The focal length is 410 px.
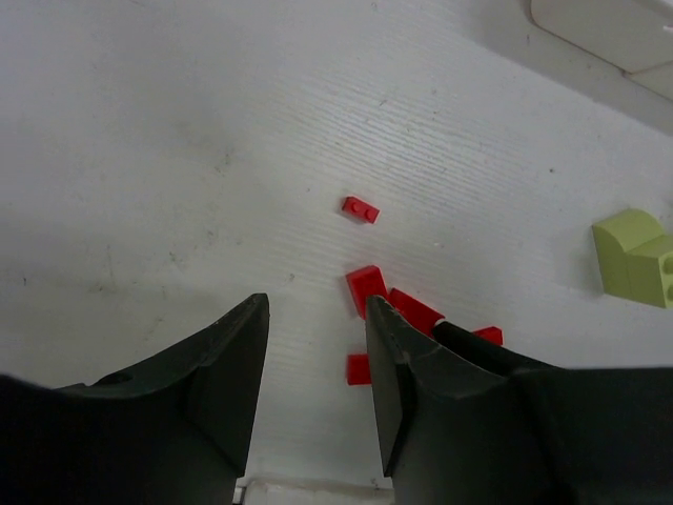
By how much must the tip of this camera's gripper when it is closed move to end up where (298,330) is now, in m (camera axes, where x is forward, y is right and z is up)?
(0.063, -0.015, -0.021)

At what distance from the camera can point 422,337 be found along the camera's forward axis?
10.1cm

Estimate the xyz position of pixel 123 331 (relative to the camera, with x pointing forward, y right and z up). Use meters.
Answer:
(0.191, -0.100, -0.034)

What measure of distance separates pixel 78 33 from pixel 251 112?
0.076 meters

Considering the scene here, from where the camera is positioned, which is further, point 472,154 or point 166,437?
point 472,154

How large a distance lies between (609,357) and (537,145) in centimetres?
15.1

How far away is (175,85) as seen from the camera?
0.595 feet

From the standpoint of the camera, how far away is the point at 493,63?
21.9 cm

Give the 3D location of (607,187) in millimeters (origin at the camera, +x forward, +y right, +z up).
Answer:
(250, 165, 43)

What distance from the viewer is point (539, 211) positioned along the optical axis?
240mm

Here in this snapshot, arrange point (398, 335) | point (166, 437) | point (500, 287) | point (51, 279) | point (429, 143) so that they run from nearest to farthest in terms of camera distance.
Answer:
point (166, 437) < point (398, 335) < point (51, 279) < point (429, 143) < point (500, 287)

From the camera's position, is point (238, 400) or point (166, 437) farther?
point (238, 400)

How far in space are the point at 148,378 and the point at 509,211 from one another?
0.214 metres

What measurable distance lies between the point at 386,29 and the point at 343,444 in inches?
8.63

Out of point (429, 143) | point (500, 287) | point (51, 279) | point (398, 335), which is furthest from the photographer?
point (500, 287)

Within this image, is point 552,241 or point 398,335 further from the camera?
point 552,241

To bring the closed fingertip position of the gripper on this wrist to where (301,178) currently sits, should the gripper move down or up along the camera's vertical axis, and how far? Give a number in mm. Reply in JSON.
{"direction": "up", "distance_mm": 55}

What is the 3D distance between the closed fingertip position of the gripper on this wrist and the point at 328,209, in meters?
0.071

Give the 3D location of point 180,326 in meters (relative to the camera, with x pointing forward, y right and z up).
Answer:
(0.197, -0.076, -0.033)

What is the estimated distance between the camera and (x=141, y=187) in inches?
7.23

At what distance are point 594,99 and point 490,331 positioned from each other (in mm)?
149

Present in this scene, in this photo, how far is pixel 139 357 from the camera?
194 millimetres

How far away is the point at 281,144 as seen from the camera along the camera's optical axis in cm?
19.7

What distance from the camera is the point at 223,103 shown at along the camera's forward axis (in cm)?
18.8

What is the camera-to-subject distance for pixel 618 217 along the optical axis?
251mm

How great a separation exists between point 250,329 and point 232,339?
20 mm

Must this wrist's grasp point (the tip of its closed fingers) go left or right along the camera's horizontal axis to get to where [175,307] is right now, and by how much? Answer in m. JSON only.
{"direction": "left", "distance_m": 0.072}
